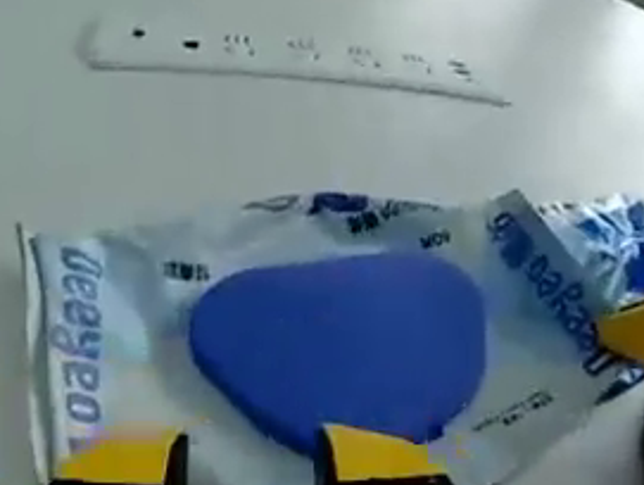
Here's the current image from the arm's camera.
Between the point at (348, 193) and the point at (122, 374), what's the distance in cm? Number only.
12.0
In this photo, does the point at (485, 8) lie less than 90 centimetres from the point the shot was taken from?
yes
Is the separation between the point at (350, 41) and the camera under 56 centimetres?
yes
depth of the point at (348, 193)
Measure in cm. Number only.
21.2
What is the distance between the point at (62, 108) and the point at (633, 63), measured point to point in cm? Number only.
69.1
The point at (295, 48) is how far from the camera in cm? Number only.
30.0
